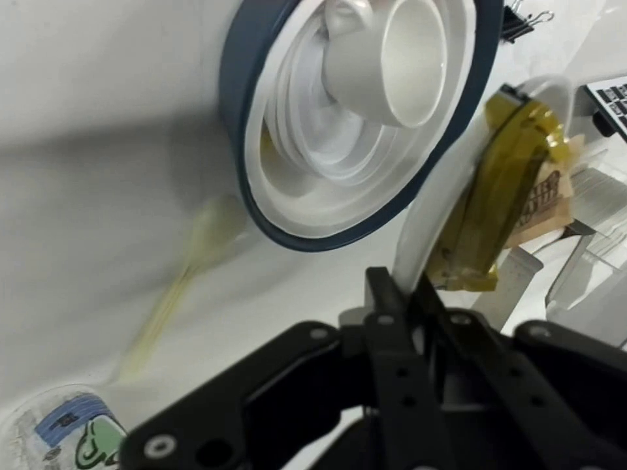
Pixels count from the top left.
Q: camera to the white cup seen at (380, 62) distance pls
A: ~21.6 cm
Q: does pixel (551, 22) exceed 70 cm in distance from the camera
A: No
Q: I want the depth gap: how far behind pixel (534, 48) is pixel (555, 276)?
A: ~16.3 cm
Q: Next: depth of pixel (201, 241) minus depth of pixel (340, 33).
A: ~9.3 cm
Q: Tell which is farther away: pixel (236, 429) or pixel (374, 166).
A: Pixel (374, 166)
